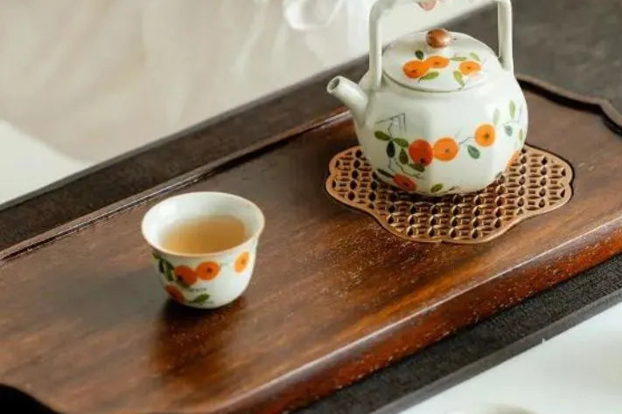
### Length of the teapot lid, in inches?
2.6

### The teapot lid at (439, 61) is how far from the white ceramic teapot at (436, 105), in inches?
1.1

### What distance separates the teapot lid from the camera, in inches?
44.5

